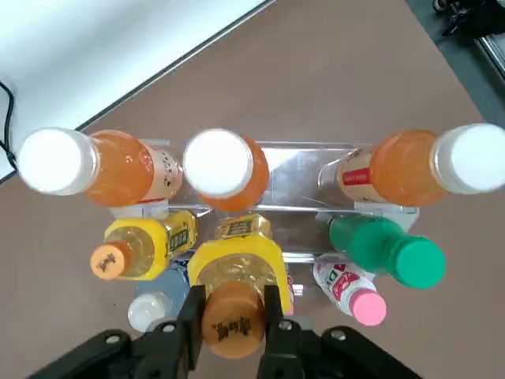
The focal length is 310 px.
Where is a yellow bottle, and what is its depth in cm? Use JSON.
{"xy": [137, 250], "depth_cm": 26.8}
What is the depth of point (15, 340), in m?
0.557
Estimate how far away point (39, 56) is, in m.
0.565
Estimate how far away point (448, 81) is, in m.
0.555
